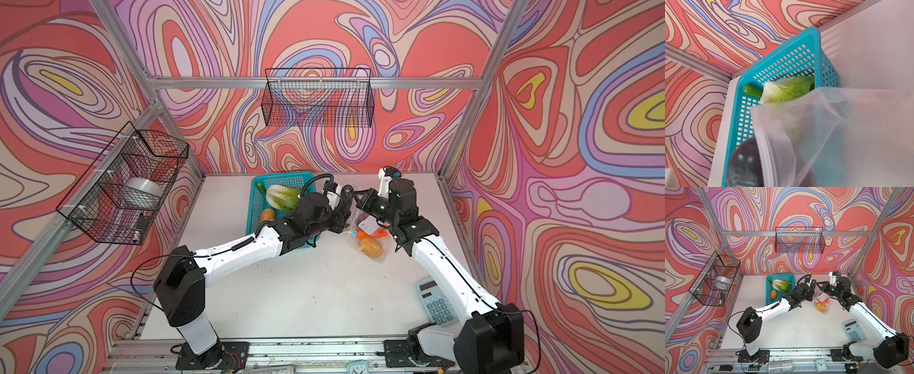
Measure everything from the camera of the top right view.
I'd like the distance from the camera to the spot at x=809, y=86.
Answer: 41.7 centimetres
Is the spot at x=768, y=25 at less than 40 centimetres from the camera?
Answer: no
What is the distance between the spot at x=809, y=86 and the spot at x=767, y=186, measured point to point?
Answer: 33.4 centimetres
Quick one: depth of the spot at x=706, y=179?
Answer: 80.3 centimetres
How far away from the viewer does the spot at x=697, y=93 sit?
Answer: 84.6 centimetres
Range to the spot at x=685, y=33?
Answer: 72.7 centimetres
